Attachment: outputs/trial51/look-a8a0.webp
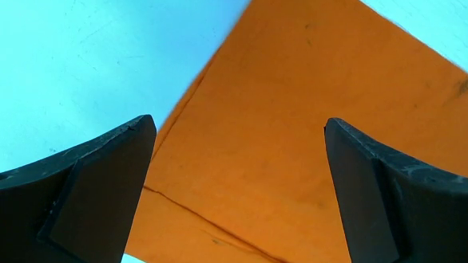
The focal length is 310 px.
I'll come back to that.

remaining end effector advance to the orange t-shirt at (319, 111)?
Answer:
8.0 centimetres.
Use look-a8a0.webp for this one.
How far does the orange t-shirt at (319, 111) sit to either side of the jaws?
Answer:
Right 6.7 centimetres.
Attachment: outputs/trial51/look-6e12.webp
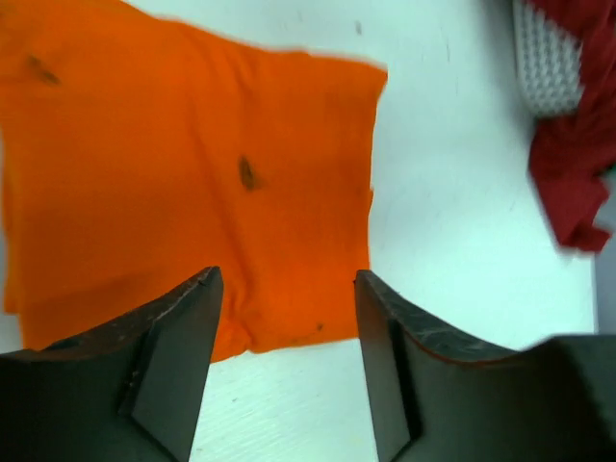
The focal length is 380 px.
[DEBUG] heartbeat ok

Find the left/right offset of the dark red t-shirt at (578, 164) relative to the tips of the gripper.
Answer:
Right 31.4 centimetres.
